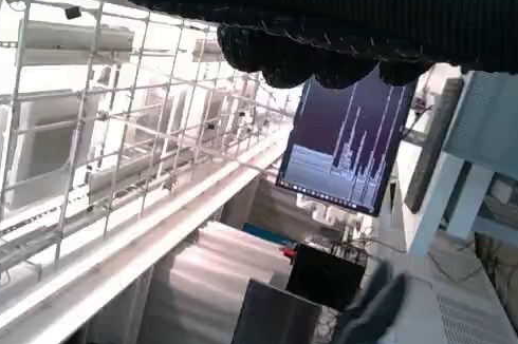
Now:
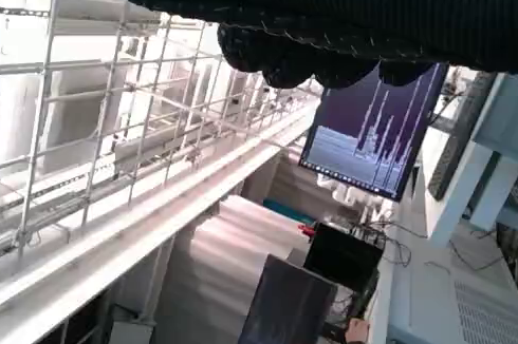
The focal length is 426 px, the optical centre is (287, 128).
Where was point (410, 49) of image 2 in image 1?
on the gripper
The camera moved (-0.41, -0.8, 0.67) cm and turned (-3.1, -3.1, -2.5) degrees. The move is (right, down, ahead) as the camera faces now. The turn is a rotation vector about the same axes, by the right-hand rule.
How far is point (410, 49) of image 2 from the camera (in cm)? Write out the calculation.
Same point in image 1: it moves with the camera, so can't triangulate
Depth by eye ~ 6.5 cm
